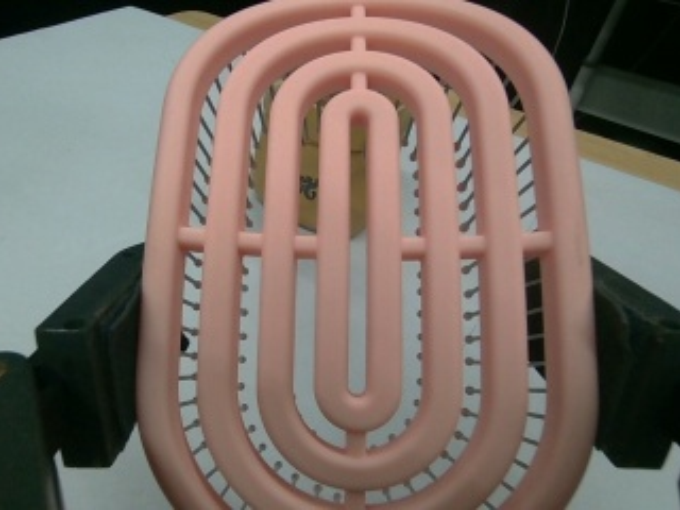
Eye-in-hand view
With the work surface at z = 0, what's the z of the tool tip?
9 centimetres.
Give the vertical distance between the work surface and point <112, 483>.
0 centimetres.
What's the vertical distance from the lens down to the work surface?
17 centimetres.
